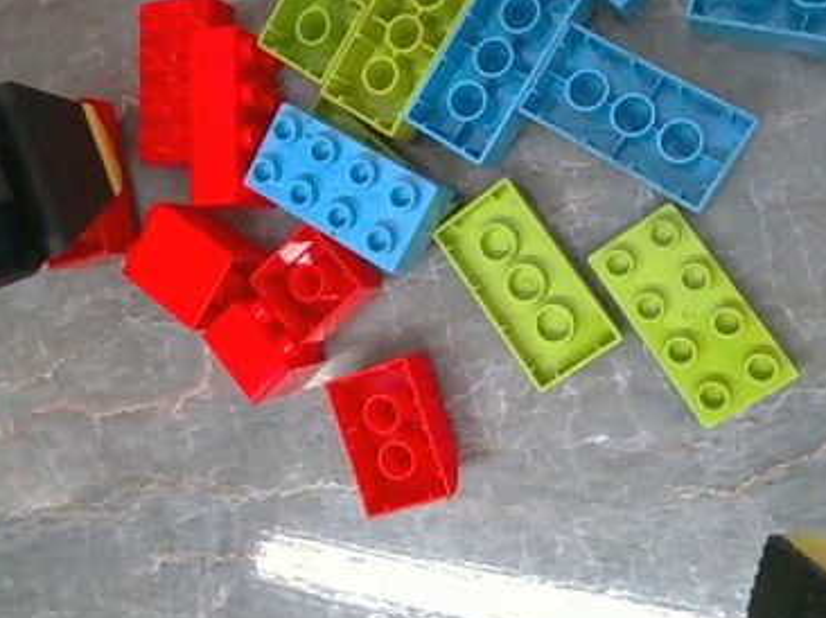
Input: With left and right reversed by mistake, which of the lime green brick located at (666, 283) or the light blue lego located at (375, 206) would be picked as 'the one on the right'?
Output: the light blue lego
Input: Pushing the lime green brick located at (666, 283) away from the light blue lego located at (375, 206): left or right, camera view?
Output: right
